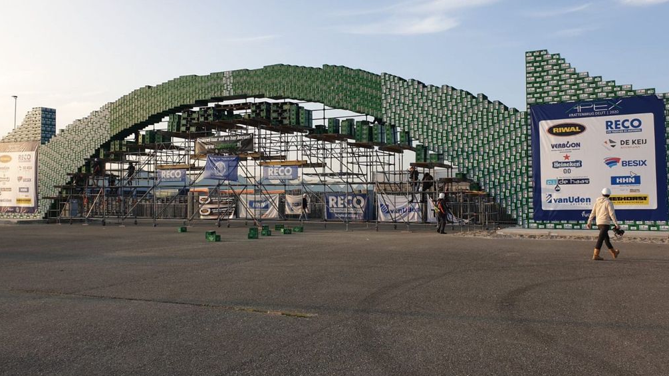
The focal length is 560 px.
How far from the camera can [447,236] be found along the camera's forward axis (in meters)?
20.9

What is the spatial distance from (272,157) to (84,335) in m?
25.7

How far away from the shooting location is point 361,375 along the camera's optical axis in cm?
461

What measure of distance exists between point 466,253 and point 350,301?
23.7 ft

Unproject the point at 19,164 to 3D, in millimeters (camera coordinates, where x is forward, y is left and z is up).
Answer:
(36587, 20752, 1579)

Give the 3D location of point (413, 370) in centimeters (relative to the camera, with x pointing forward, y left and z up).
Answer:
(475, -66, -153)

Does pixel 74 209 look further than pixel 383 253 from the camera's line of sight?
Yes

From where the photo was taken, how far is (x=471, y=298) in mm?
8017

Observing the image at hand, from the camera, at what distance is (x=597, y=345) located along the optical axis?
218 inches

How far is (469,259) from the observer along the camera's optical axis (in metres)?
12.9

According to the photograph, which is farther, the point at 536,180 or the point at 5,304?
the point at 536,180

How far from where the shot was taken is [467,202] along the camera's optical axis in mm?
26377

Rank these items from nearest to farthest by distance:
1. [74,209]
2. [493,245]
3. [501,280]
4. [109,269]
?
1. [501,280]
2. [109,269]
3. [493,245]
4. [74,209]

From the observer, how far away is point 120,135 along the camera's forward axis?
34983 mm

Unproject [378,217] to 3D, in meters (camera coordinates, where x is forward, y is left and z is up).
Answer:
(27.72, -2.14, -1.44)

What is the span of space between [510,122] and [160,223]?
20.1 meters

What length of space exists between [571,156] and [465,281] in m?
13.8

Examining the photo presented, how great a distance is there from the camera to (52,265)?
12014mm

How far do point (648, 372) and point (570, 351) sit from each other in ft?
2.43

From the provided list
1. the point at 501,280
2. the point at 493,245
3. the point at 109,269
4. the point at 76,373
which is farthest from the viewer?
the point at 493,245

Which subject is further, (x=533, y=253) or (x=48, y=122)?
(x=48, y=122)

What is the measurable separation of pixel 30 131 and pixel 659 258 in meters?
36.7

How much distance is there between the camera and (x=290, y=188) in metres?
42.9
